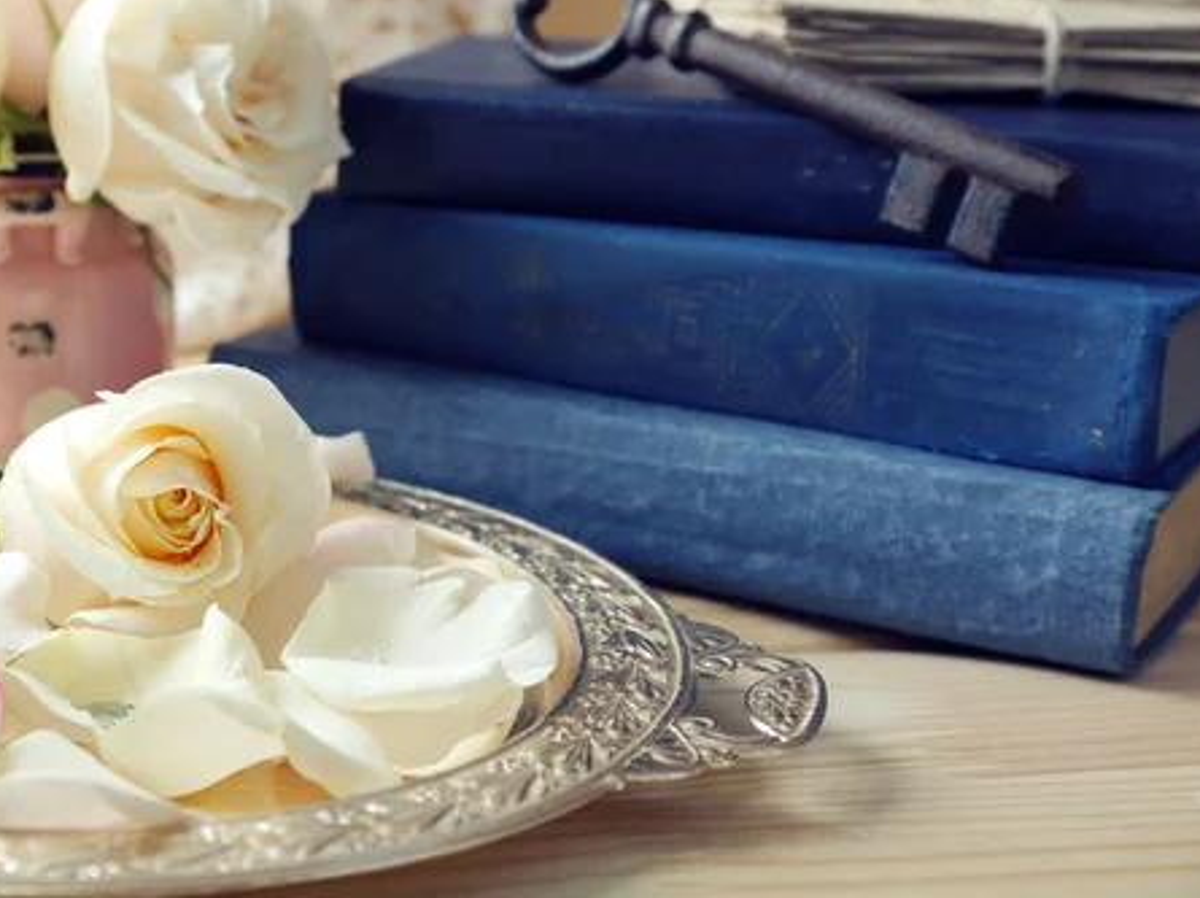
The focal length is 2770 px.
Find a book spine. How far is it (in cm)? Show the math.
Pixel: (759, 502)
Endpoints: (217, 357), (1131, 591)
Apparent span = √((1131 − 217)² + (591 − 357)²) = 943 px
Physical span ≈ 19.0 cm
Depth = focal length × physical span ÷ apparent span = 2770 × 19.0 ÷ 943 = 55.8 cm
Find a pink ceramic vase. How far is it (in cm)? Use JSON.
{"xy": [12, 308], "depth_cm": 59.9}
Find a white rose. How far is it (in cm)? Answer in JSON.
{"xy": [198, 82], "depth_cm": 56.9}
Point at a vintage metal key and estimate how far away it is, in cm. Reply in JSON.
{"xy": [799, 93], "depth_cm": 57.3}
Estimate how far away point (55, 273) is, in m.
0.601
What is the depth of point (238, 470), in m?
0.473
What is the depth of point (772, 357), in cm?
56.7
